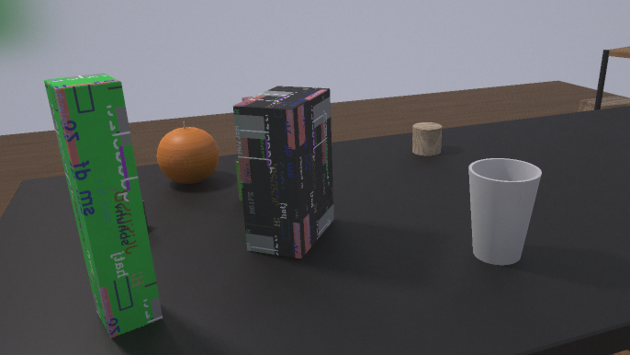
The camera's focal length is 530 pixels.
sensor-to-box near (286, 168) distance ... 0.516 metres.
the box near (286, 168) to the cylinder near (426, 139) dist ... 0.377 metres.
farther item, the surface at (464, 127) vs the cup near (501, 207) ... The surface at (464, 127).
depth at the cylinder near (426, 139) ... 0.829 metres.
the surface at (69, 166) camera depth ... 0.404 metres.
measured depth of the surface at (613, 104) ... 2.023 metres.
the surface at (98, 200) depth estimate ... 0.405 metres.
